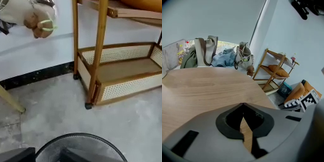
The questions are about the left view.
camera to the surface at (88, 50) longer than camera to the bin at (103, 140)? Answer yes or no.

Yes.

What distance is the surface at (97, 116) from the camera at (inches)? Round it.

Around 22 inches.

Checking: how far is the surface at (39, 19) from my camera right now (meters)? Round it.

About 0.35 meters.

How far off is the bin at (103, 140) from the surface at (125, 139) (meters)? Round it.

My estimate is 0.33 meters.

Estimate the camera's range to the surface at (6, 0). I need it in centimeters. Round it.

It's roughly 30 centimeters from the lens.

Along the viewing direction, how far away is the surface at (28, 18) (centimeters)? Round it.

The camera is 33 centimeters from the surface at (28, 18).

